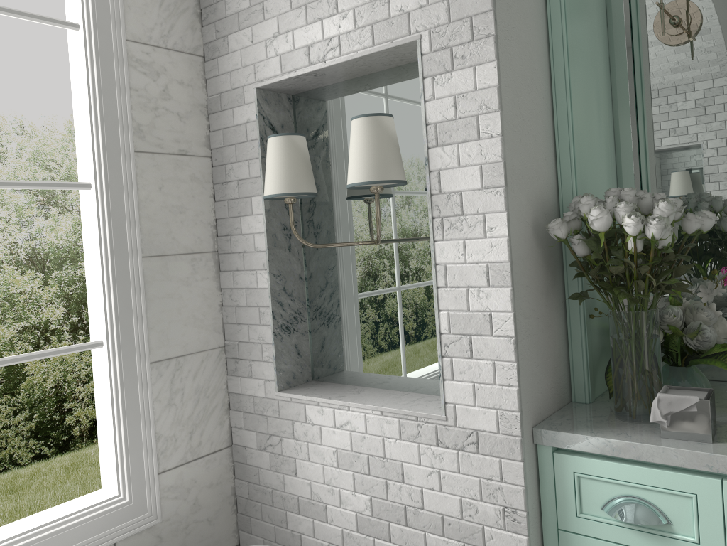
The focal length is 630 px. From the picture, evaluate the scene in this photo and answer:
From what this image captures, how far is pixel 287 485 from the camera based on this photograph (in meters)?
2.25

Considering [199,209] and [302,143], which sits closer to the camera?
[302,143]

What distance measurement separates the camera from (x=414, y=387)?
2.11m

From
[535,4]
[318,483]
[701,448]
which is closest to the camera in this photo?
[701,448]

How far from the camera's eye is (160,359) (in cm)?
220

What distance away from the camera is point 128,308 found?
6.95 ft

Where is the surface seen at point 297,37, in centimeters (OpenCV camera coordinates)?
(-22, -70, 210)

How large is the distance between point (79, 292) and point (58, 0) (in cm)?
333

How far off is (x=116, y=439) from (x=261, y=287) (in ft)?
2.26

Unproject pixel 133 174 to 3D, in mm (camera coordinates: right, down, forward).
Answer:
(-785, -246, 2151)

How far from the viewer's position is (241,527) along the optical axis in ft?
7.95

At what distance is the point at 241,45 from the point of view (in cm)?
227

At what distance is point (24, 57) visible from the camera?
22.4 ft

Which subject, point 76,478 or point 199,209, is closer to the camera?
point 199,209

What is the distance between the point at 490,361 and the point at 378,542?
2.46 ft

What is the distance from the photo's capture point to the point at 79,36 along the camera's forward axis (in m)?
2.06

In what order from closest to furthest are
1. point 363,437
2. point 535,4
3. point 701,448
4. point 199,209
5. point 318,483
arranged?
point 701,448 < point 535,4 < point 363,437 < point 318,483 < point 199,209

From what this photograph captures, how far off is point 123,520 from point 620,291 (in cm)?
171

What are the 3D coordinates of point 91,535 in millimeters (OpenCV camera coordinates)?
(-857, 911, 1985)

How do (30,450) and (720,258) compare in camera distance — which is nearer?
(720,258)

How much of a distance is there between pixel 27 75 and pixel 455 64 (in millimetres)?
6584

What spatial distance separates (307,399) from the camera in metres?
2.16

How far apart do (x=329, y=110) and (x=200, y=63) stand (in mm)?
554
